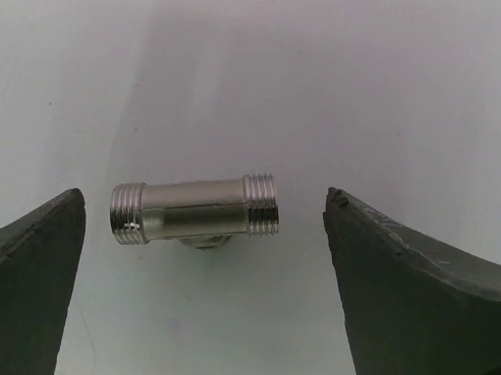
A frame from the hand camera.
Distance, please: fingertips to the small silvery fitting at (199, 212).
17 mm

